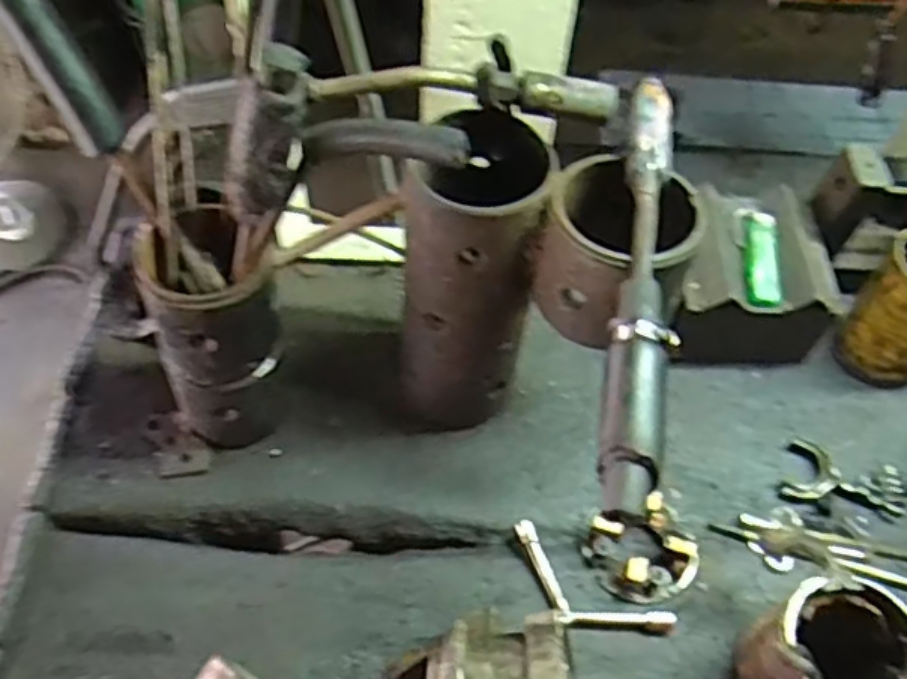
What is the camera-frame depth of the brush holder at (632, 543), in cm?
58.2
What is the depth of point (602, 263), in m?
0.449
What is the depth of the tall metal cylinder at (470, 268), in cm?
57.7
